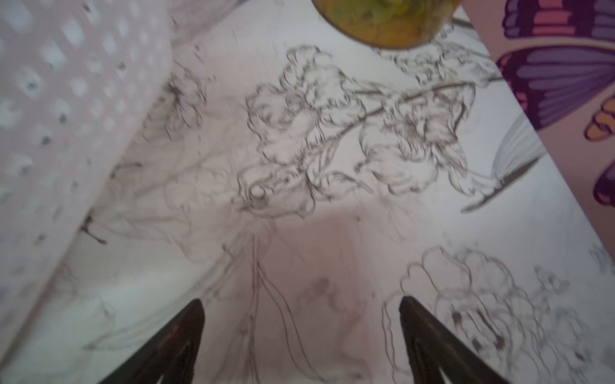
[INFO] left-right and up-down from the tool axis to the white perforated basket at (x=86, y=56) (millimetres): 87 left, 93 up
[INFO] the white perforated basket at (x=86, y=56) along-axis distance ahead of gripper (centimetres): 3.6
